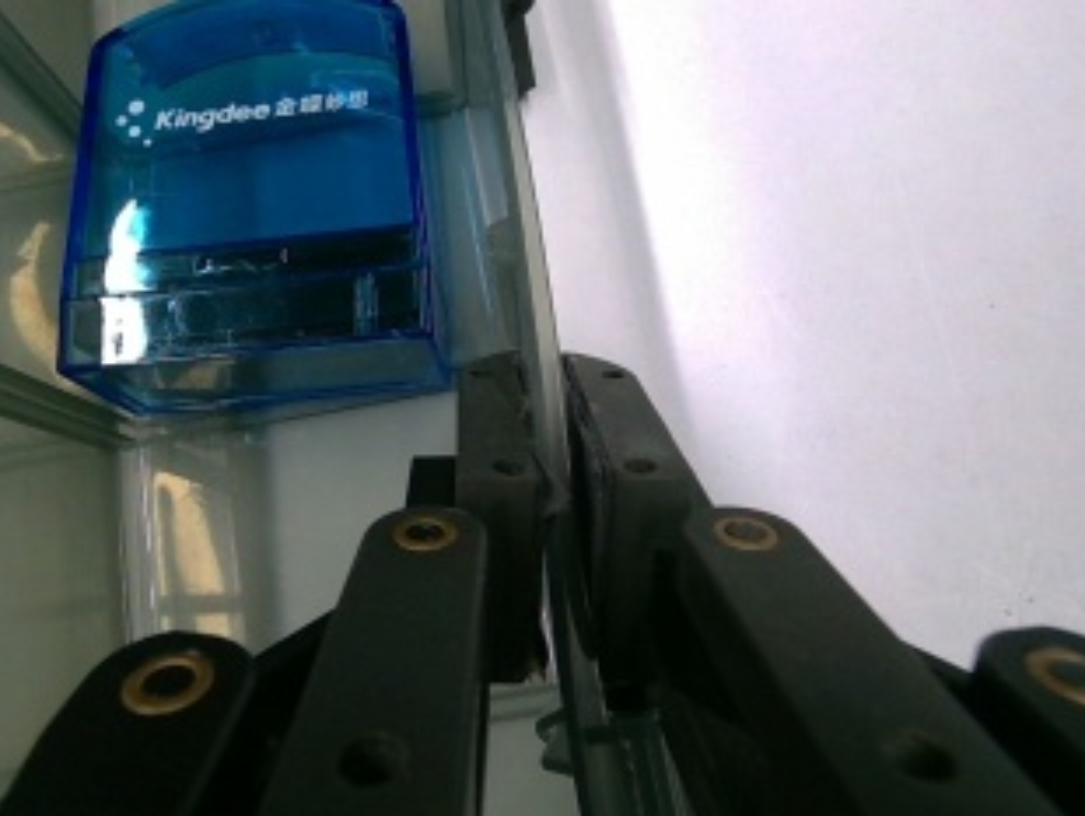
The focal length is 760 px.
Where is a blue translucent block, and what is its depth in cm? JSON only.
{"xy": [250, 288], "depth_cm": 10.0}
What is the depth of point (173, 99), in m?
0.109
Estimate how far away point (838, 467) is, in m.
0.107
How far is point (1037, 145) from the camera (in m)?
0.113
